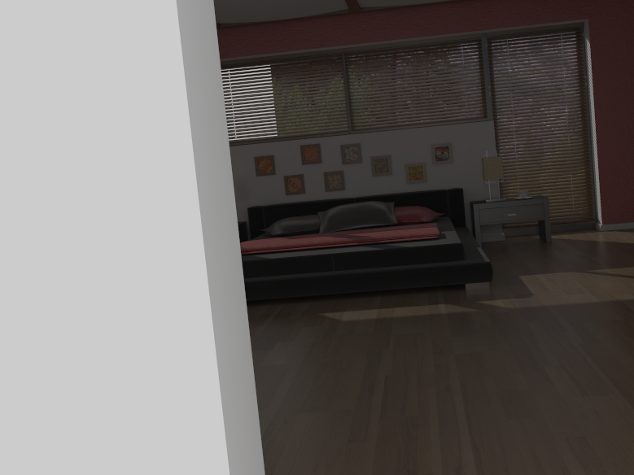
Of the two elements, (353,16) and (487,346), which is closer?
(487,346)

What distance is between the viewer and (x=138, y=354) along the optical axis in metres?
1.06

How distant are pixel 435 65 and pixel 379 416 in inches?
210

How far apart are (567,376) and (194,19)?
235 centimetres

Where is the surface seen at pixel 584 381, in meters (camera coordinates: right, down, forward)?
(1.06, 0.57, 2.82)

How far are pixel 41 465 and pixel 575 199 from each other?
6.94 meters

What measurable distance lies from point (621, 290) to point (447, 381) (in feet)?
6.24

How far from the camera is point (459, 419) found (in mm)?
2570

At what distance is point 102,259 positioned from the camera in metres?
1.05

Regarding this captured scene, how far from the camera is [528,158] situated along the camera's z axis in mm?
7351

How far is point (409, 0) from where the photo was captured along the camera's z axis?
644 centimetres

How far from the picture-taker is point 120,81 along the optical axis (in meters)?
1.02

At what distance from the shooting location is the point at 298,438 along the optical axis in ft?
8.41

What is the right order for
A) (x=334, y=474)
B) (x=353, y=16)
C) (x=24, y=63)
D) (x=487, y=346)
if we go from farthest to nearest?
1. (x=353, y=16)
2. (x=487, y=346)
3. (x=334, y=474)
4. (x=24, y=63)

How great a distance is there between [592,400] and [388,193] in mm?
4777

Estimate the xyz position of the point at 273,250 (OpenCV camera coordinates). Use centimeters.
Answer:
(-32, 9, 546)

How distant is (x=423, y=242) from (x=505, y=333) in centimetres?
158

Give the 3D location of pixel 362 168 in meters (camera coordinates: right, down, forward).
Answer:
(0.46, -0.70, 7.26)

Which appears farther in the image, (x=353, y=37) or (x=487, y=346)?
(x=353, y=37)

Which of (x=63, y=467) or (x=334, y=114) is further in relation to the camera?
(x=334, y=114)

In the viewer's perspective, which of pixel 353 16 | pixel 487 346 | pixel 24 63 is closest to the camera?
pixel 24 63

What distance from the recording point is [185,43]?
3.35 ft

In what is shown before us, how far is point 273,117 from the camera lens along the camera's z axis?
7597 mm
